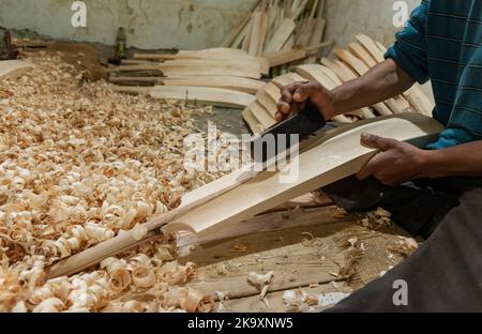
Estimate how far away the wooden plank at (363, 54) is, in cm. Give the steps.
Edges: (349, 43), (374, 65)
Physical size ≈ 25.0 cm
Apparent size = √((374 - 349)² + (65 - 43)²) = 33 px
Focal length ≈ 440 px
Depth = focal length × physical size / apparent size = 440 × 25.0 / 33 = 333.3 cm
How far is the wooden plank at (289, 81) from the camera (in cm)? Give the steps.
Edges: (271, 80), (307, 80)
Physical size ≈ 27.8 cm
Apparent size = 307 - 271 = 36 px
Depth = focal length × physical size / apparent size = 440 × 27.8 / 36 = 339.8 cm
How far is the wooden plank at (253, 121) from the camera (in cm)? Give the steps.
Edges: (243, 110), (260, 132)
Physical size ≈ 20.7 cm
Apparent size = √((260 - 243)² + (132 - 110)²) = 28 px
Depth = focal length × physical size / apparent size = 440 × 20.7 / 28 = 325.3 cm
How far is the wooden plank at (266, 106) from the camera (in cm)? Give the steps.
Edges: (256, 92), (276, 114)
Physical size ≈ 21.4 cm
Apparent size = √((276 - 256)² + (114 - 92)²) = 30 px
Depth = focal length × physical size / apparent size = 440 × 21.4 / 30 = 313.9 cm
